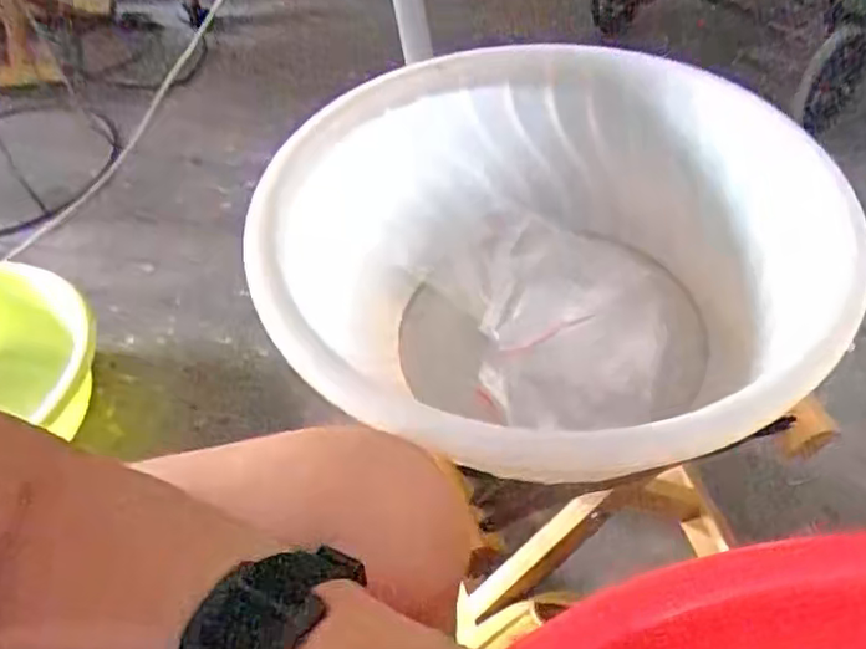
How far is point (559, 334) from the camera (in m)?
0.548
